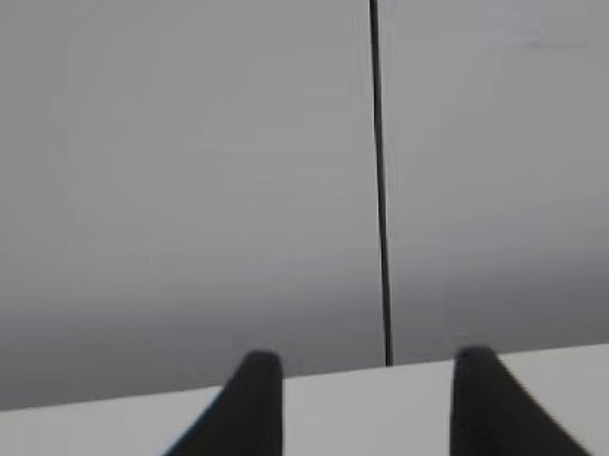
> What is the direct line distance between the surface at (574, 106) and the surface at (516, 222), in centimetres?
11.4
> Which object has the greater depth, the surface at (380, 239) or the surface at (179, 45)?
surface at (380, 239)
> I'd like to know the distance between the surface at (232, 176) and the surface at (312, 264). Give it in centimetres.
10.8
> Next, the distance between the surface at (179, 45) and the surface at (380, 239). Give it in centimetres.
23.9
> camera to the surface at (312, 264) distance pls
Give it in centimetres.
64.4
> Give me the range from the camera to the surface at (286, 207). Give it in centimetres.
61.9
